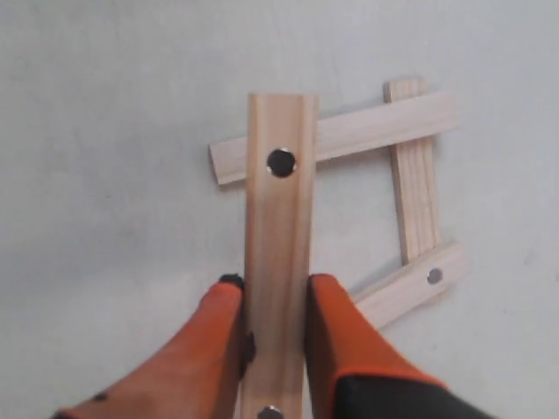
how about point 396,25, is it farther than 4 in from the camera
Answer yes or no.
yes
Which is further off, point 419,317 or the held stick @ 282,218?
point 419,317
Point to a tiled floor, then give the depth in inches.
not in view
